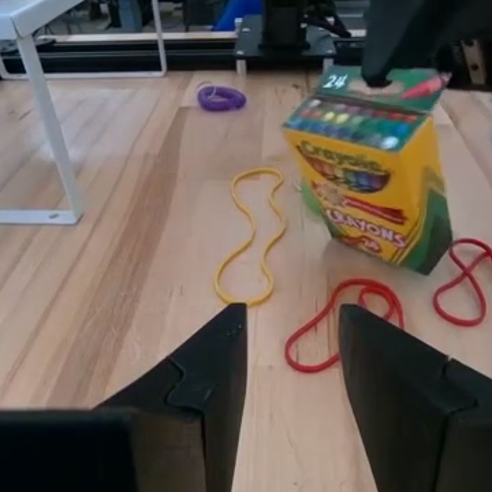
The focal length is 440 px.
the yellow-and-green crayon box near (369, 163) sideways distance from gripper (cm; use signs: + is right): 4.5
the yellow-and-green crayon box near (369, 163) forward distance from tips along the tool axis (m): 0.120
